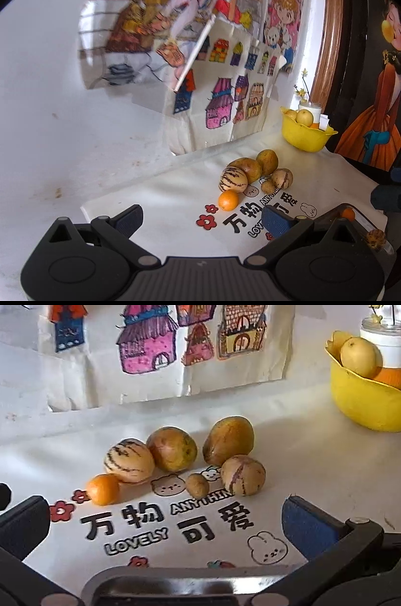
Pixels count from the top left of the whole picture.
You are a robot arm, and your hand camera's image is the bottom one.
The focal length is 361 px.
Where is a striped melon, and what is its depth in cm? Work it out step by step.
Pixel: (129, 460)
Opposite edges: (110, 448), (152, 475)
Size in the image = sqrt((152 - 110)**2 + (475 - 448)**2) = 50 px
Real size ~ 5.5 cm
Depth = focal length * real size / size in the image = 361 * 5.5 / 50 = 39.7 cm
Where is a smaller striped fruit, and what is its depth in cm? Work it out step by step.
Pixel: (242, 475)
Opposite edges: (243, 455), (243, 495)
Size in the image = 495 - 455 = 40 px
Real size ~ 4.4 cm
Depth = focal length * real size / size in the image = 361 * 4.4 / 40 = 39.7 cm
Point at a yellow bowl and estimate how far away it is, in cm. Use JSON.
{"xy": [380, 399], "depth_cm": 44.0}
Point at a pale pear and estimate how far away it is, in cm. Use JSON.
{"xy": [360, 357], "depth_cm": 43.3}
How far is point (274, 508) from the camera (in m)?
0.379
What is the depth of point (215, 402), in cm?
54.3
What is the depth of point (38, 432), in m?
0.470
